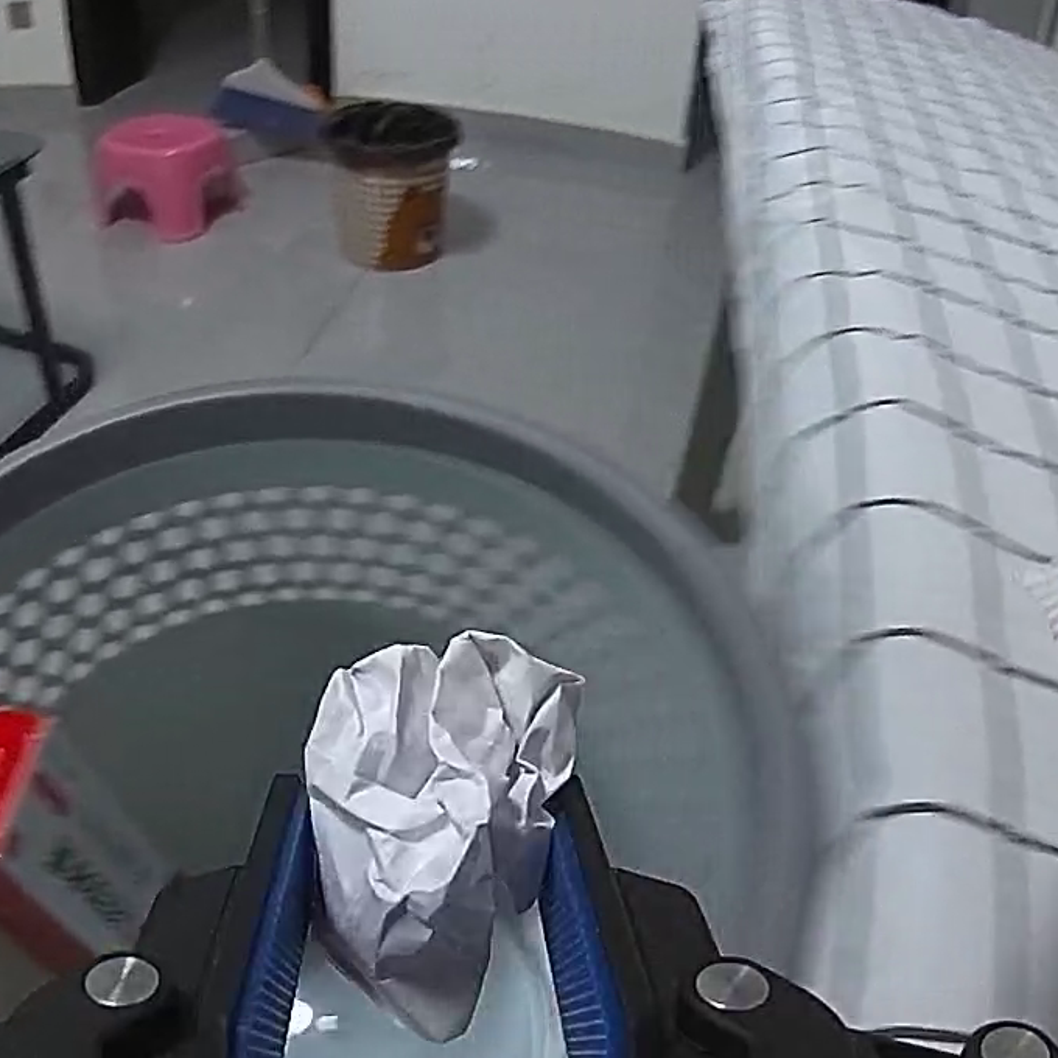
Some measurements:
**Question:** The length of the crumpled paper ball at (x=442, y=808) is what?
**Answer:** around 1.8 in

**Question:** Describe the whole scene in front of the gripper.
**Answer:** A gripper with blue inner pads holds a piece of crumpled white paper above a round grey-rimmed table or basket-like surface, with a red and white item at the left edge. To the right is a long surface covered in a white cloth with a dark grid pattern. On the grey floor beyond are a low stool, a bin with a dark rim, and a broom or dustpan-like item near a doorway.

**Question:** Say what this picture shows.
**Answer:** A robotic-style gripper is holding crumpled paper in an indoor room with a grey floor and a cloth-covered surface on the right.

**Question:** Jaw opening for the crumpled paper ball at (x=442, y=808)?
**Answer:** I'd say 1.1 in.

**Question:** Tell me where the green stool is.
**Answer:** The stool is pink; it's on the floor at the upper left.

